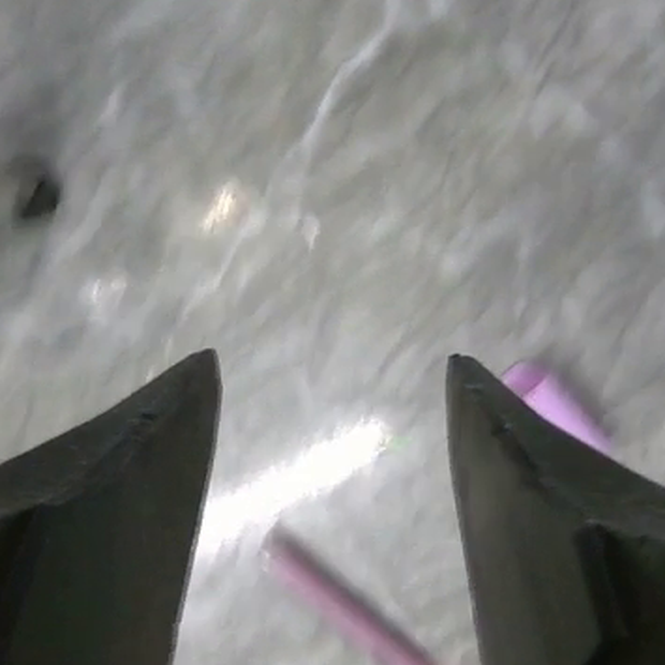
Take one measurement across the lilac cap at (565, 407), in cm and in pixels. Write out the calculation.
Actual span ≈ 4.5 cm
Opposite edges: (512, 368), (610, 441)
Span in pixels = √((610 − 512)² + (441 − 368)²) = 122 px
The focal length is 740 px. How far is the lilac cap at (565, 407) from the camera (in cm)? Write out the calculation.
Depth = focal length × actual span ÷ span in pixels = 740 × 4.5 ÷ 122 = 27.3 cm
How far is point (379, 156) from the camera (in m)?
0.259
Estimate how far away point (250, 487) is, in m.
0.286
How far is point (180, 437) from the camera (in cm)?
12.3
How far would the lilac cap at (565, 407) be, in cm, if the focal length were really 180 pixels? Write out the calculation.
Depth = focal length × actual span ÷ span in pixels = 180 × 4.5 ÷ 122 = 6.6 cm
